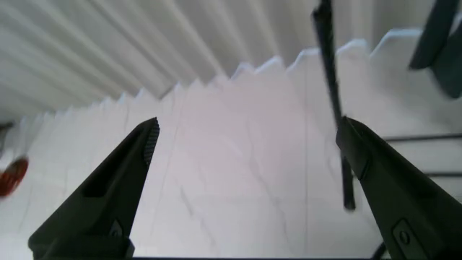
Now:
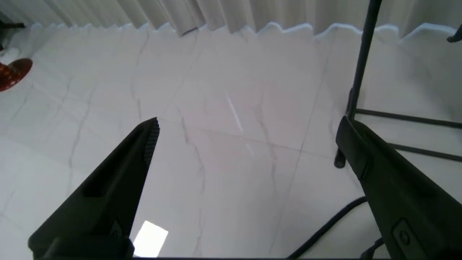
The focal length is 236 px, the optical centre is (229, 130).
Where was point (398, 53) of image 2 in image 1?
[373, 67]
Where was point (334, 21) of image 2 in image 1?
[301, 48]
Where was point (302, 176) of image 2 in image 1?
[315, 228]
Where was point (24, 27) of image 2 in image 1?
[13, 125]
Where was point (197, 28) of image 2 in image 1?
[172, 88]
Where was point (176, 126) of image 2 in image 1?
[177, 198]
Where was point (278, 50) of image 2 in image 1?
[255, 92]
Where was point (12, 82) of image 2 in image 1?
[13, 186]
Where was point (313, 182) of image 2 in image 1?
[328, 232]
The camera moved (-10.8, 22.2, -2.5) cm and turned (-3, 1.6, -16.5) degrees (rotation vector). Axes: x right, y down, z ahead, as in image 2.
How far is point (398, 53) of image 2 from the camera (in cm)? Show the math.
In image 1: (373, 67)
Lens distortion: small
Corrected for the turn = (373, 67) rotated by (3, -1.6, 16.5) degrees = (379, 98)
Shift in y = 98 - 53 = 45 px
Pixels from centre = 98 - 130 = -32 px
Depth = (focal length * move down - pixels from centre * move ahead) / shift = (236 * 22.2 - (-32) * (-2.5)) / 45 = (5239.2 - 80) / 45 = 5159.2 / 45 = 114.6 cm
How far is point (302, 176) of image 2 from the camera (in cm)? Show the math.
In image 1: (315, 228)
Lens distortion: small
Corrected for the turn = (315, 228) rotated by (3, -1.6, 16.5) degrees = (277, 232)
Shift in y = 232 - 176 = 56 px
Pixels from centre = 232 - 130 = 102 px
Depth = (focal length * move down - pixels from centre * move ahead) / shift = (236 * 22.2 - 102 * (-2.5)) / 56 = (5239.2 - (-255)) / 56 = 5494.2 / 56 = 98.1 cm
